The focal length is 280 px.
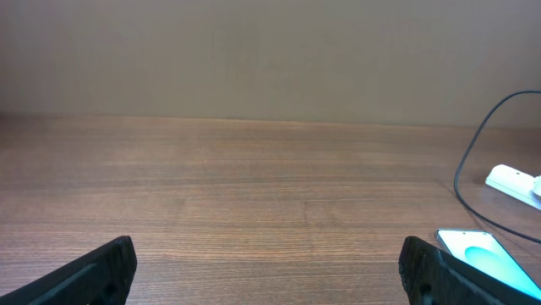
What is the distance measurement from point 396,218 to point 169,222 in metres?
0.300

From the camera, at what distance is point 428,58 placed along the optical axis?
588 millimetres

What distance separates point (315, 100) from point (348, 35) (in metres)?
0.150

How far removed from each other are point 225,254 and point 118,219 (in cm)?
14.7

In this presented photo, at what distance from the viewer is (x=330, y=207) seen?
383 mm

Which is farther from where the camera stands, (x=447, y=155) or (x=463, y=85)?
(x=463, y=85)

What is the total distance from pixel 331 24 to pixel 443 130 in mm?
365

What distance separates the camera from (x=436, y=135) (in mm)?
615

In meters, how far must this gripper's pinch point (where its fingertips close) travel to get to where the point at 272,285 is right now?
0.204

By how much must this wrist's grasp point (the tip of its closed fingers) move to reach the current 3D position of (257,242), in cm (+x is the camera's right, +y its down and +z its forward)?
(-1.5, 7.1, 22.6)

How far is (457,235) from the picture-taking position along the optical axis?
336mm

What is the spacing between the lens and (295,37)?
0.556 metres

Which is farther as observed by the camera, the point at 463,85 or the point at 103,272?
the point at 463,85

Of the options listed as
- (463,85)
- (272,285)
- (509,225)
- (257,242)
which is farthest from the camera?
(463,85)

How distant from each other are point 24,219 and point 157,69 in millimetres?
359

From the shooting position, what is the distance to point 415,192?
42.5cm

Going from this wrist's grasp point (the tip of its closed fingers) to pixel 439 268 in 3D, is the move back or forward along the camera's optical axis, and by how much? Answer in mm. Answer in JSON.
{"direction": "back", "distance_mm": 21}

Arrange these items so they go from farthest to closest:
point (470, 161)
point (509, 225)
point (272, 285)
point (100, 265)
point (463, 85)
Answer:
point (463, 85), point (470, 161), point (509, 225), point (272, 285), point (100, 265)

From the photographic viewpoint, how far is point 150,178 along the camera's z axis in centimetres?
42.1

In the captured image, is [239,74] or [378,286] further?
[239,74]

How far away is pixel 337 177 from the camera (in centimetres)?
45.0

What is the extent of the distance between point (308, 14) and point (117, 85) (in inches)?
16.87

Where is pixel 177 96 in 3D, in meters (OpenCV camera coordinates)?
(-0.208, -0.126, 0.606)

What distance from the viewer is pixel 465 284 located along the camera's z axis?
2.57 inches

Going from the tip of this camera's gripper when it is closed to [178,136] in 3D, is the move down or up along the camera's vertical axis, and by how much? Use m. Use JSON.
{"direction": "up", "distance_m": 0.066}

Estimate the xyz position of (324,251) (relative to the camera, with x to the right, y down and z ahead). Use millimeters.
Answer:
(61, 113, 315)

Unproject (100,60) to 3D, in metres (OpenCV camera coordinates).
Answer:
(-0.353, -0.191, 0.561)
